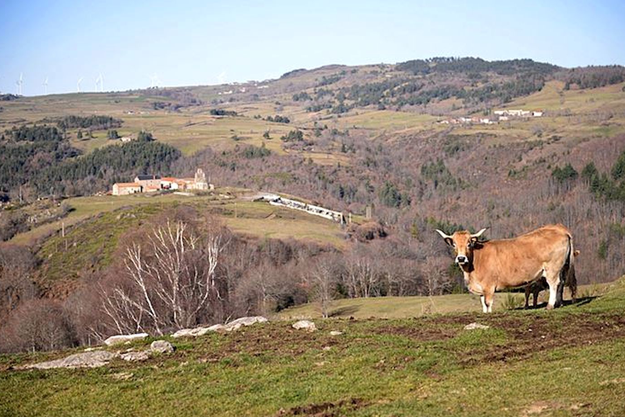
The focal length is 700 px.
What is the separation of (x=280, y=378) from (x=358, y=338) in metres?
3.66

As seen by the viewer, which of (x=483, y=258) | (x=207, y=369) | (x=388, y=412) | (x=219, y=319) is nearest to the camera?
(x=388, y=412)

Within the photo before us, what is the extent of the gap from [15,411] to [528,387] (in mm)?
10548

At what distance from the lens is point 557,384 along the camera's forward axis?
13.5m

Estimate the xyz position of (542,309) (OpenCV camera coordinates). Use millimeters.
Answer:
(7026, 3101, 21193)

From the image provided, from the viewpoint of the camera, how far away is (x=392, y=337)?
18.3 meters

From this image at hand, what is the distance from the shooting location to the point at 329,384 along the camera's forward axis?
14.9 m

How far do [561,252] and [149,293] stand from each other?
128ft

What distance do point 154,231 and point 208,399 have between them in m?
65.4

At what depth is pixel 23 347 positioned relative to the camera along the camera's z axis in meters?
59.5

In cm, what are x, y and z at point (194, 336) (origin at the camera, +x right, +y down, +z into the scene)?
(-351, 381, 2074)

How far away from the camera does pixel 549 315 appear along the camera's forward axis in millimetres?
19242

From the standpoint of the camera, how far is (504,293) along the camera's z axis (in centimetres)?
4520

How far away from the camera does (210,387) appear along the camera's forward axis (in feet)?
50.0

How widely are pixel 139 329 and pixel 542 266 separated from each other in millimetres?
29101

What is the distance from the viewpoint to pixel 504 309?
2443cm

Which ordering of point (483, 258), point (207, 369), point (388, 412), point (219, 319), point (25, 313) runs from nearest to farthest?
point (388, 412)
point (207, 369)
point (483, 258)
point (219, 319)
point (25, 313)

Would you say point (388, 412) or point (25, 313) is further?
point (25, 313)

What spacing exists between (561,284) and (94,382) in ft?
48.1

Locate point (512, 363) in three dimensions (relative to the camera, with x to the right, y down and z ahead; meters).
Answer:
(4.42, 3.42, 15.33)

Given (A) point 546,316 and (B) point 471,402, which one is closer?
(B) point 471,402

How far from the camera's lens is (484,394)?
13.5 m

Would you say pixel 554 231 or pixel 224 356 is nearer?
pixel 224 356
